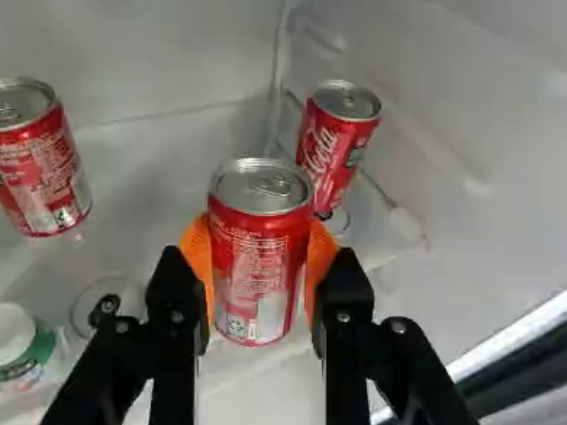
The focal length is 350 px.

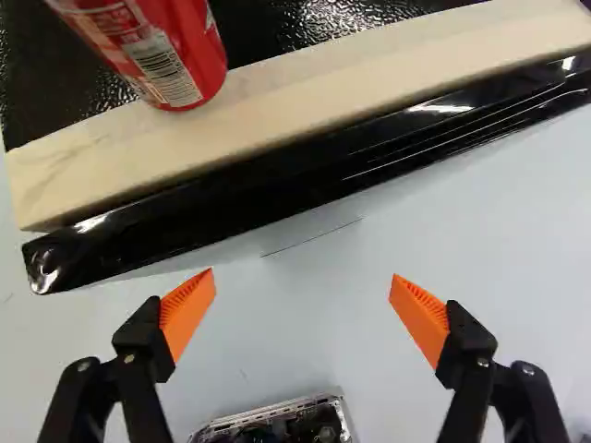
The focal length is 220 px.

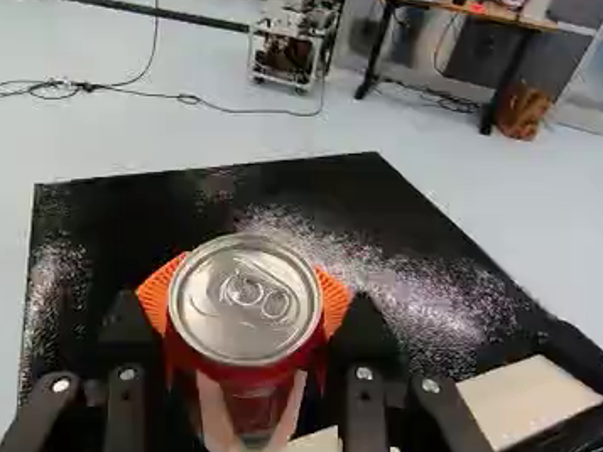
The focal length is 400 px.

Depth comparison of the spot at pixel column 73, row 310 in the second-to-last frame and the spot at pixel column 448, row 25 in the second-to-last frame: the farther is the spot at pixel column 73, row 310 in the second-to-last frame.
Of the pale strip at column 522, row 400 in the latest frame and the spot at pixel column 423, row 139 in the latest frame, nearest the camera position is the pale strip at column 522, row 400 in the latest frame.
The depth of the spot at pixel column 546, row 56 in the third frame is 3.14 m.
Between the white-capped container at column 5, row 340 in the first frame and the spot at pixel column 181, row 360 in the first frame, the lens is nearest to the spot at pixel column 181, row 360 in the first frame.
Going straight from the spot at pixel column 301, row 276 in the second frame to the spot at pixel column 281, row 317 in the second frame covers 0.18 m.
